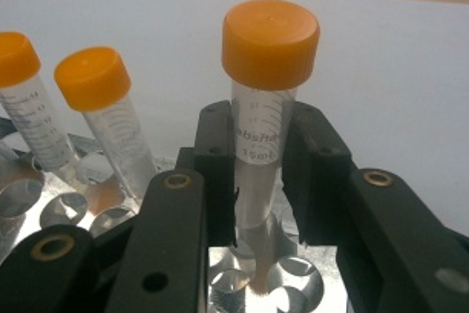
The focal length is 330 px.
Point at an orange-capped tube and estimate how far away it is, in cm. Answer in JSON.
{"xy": [272, 29], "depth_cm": 6.2}
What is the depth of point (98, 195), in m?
0.138
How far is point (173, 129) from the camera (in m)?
0.262
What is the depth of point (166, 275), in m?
0.050
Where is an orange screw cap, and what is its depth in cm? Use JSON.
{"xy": [91, 75], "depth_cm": 9.7}
